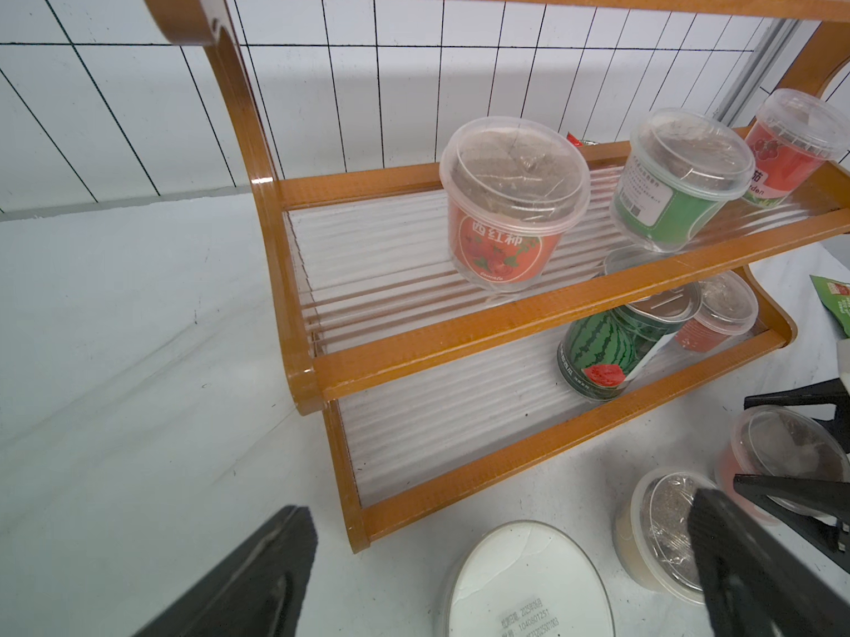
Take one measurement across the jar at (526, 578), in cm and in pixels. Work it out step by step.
True span ≈ 7.7 cm
Edge pixels: (451, 578), (600, 578)
Apparent span = 600 − 451 = 149 px
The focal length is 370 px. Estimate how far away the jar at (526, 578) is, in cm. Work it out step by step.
Distance from the camera = focal length × true span ÷ apparent span = 370 × 7.7 ÷ 149 = 19.1 cm
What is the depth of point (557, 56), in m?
0.518
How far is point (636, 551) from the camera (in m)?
0.255
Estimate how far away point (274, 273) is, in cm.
17.6
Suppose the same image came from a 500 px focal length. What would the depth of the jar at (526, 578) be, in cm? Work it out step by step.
Distance from the camera = focal length × true span ÷ apparent span = 500 × 7.7 ÷ 149 = 25.8 cm
